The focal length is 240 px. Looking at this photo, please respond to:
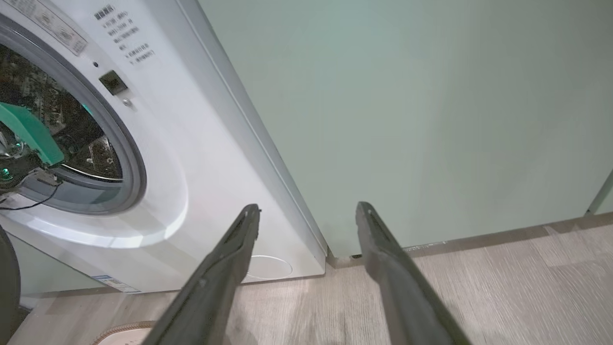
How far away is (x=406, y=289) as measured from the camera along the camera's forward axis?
6.7 centimetres

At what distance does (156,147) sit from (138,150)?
36 millimetres

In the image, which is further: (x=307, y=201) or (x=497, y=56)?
(x=307, y=201)

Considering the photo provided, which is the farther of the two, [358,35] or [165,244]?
[165,244]

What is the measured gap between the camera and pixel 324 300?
0.487 meters

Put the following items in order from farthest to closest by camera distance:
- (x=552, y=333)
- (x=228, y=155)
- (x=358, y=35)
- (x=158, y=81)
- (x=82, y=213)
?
1. (x=82, y=213)
2. (x=552, y=333)
3. (x=228, y=155)
4. (x=158, y=81)
5. (x=358, y=35)

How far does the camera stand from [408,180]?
31.4 centimetres

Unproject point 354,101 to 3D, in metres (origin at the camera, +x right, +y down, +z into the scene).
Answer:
(0.049, -0.072, 0.241)

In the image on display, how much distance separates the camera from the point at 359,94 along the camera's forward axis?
0.236m

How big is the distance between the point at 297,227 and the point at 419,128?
240 mm

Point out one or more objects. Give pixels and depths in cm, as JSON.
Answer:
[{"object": "white front-loading washing machine", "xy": [198, 157], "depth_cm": 29.1}, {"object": "pale green cabinet", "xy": [408, 118], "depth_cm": 25.2}]

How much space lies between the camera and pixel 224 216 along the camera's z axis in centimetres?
37.3

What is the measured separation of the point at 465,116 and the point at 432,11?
11.6 centimetres

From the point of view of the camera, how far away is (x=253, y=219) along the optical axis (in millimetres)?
94

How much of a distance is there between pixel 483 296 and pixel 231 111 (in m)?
0.499

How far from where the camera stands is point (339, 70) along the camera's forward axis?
0.221 metres

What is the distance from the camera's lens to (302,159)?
29.4 cm

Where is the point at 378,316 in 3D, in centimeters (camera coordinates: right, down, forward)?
(13.3, 26.4, 43.4)
